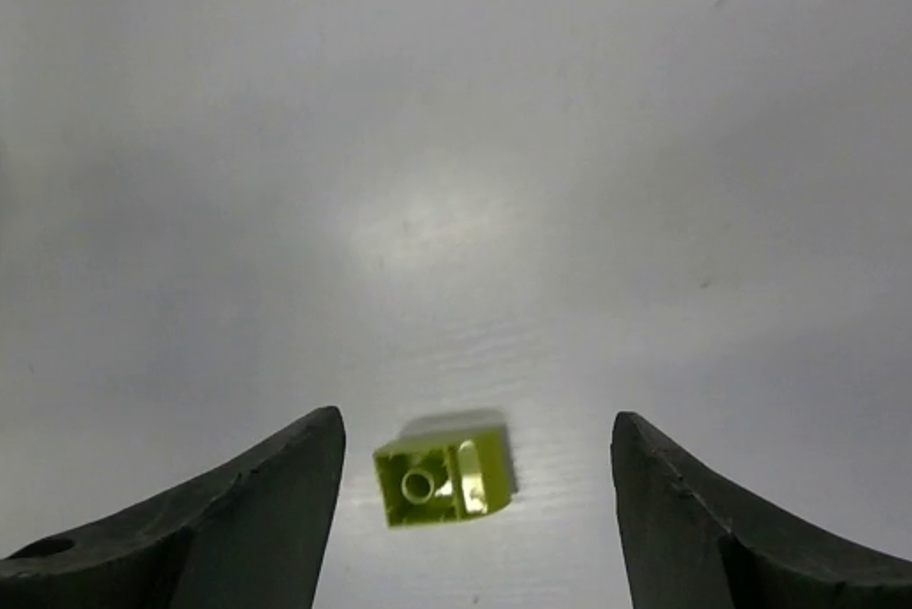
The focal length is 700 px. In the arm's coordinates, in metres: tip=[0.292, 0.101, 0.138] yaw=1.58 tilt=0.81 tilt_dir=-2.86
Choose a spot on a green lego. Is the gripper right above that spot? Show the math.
Green lego: pixel (447, 477)
Where the gripper would land: (580, 355)
Gap right in the image ~ -0.048 m
Gap up in the image ~ -0.048 m
Image right, in the arm's axes = (cos(yaw), sin(yaw)) = (cos(1.58), sin(1.58)) = (-0.009, 1.000)
Image up, in the arm's axes = (-sin(yaw), cos(yaw)) = (-1.000, -0.009)
Move = gap right * image right + gap up * image up = -0.048 * (-0.009, 1.000) + (-0.048) * (-1.000, -0.009) = (0.048, -0.048) m
Goal = tip + move = (0.292, 0.101) + (0.048, -0.048) = (0.340, 0.053) m
Length of the move = sqrt(0.048**2 + (-0.048)**2) = 0.068 m
Lined up (within 0.02 m)? 0.068 >= 0.02, so no
